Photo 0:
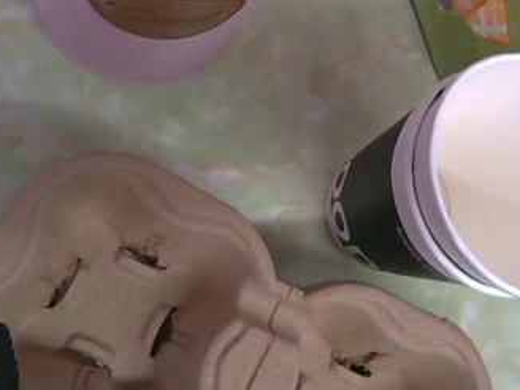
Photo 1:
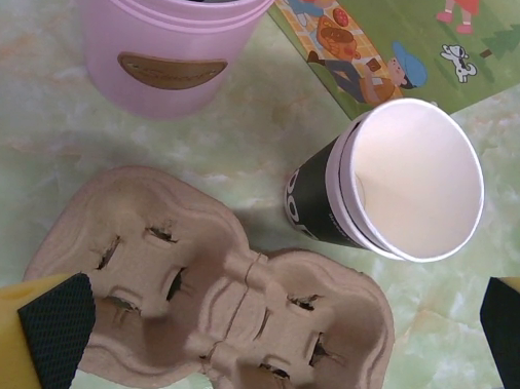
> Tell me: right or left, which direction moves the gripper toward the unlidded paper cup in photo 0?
right
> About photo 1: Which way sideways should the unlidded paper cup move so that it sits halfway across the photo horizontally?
left
